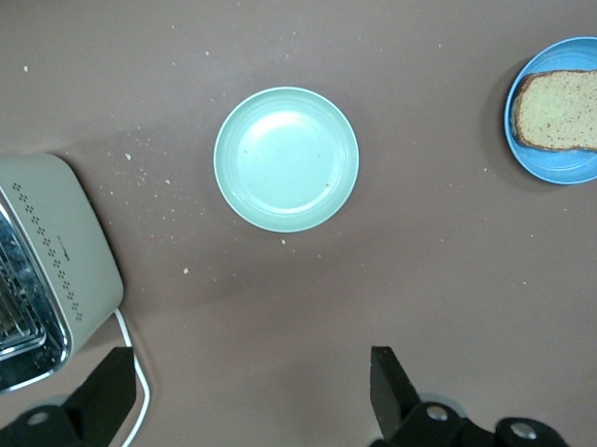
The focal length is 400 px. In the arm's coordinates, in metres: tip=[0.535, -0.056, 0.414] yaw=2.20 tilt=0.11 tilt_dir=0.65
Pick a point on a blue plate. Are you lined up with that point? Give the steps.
Blue plate: at (287, 148)
Where the gripper would land: (271, 191)
Gap right in the image ≈ 0.023 m
Gap up in the image ≈ 0.059 m
Image right, in the arm's axes = (cos(yaw), sin(yaw)) = (cos(2.20), sin(2.20)) = (-0.589, 0.808)
Image up, in the arm's axes = (-sin(yaw), cos(yaw)) = (-0.808, -0.589)
Move = gap right × image right + gap up × image up = 0.023 × (-0.589, 0.808) + 0.059 × (-0.808, -0.589) = (-0.061, -0.016) m
New position = tip + move = (0.535, -0.056) + (-0.061, -0.016) = (0.474, -0.072) m
Distance to move = √((-0.061)² + (-0.016)²) = 0.063 m
Lined up (within 0.02 m)? 0.063 ≥ 0.02, so no
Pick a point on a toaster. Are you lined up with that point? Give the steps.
Toaster: at (27, 248)
Where the gripper would land: (271, 191)
Gap right in the image ≈ -0.245 m
Gap up in the image ≈ -0.024 m
Image right, in the arm's axes = (cos(yaw), sin(yaw)) = (cos(2.20), sin(2.20)) = (-0.589, 0.808)
Image up, in the arm's axes = (-sin(yaw), cos(yaw)) = (-0.808, -0.589)
Move = gap right × image right + gap up × image up = -0.245 × (-0.589, 0.808) + (-0.024) × (-0.808, -0.589) = (0.164, -0.184) m
New position = tip + move = (0.535, -0.056) + (0.164, -0.184) = (0.699, -0.240) m
Distance to move = √(0.164² + (-0.184)²) = 0.246 m
Lined up (within 0.02 m)? 0.246 ≥ 0.02, so no
